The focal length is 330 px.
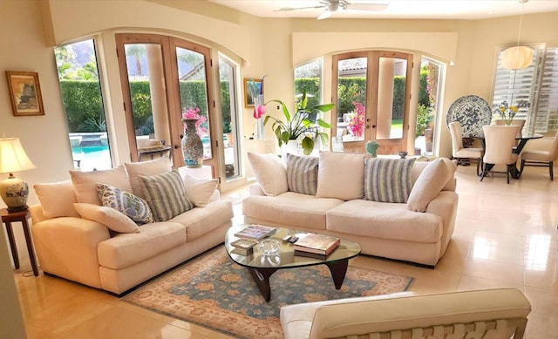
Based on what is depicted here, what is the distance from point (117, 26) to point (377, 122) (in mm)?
5317

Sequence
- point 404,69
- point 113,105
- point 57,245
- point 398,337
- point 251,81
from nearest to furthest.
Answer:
point 398,337
point 57,245
point 113,105
point 251,81
point 404,69

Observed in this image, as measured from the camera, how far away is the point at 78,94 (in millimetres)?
3787

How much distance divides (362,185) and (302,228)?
83 centimetres

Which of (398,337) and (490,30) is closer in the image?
(398,337)

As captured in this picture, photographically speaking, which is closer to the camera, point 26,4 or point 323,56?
point 26,4

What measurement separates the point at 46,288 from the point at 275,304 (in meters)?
2.01

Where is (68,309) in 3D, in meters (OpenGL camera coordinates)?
(-1.61, -1.07, -2.54)

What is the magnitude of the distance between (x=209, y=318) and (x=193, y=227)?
1.00m

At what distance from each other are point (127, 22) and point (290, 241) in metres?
3.32

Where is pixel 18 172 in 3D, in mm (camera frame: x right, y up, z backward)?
(-2543, -34, -3262)

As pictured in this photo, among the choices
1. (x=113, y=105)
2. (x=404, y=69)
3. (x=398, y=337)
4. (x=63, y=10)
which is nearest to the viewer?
(x=398, y=337)

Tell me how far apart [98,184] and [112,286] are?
923 millimetres

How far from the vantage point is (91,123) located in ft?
12.9

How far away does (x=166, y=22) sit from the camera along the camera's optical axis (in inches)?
176

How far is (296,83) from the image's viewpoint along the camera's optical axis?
22.2ft

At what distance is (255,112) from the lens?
580cm

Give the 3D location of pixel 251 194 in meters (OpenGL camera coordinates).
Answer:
(-0.33, -0.30, -4.01)

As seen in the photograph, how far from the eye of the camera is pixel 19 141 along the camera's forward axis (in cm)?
300

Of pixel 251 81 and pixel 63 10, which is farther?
pixel 251 81

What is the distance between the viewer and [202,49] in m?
5.28

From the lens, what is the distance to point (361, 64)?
7059 mm

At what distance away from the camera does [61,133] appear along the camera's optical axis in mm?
3586
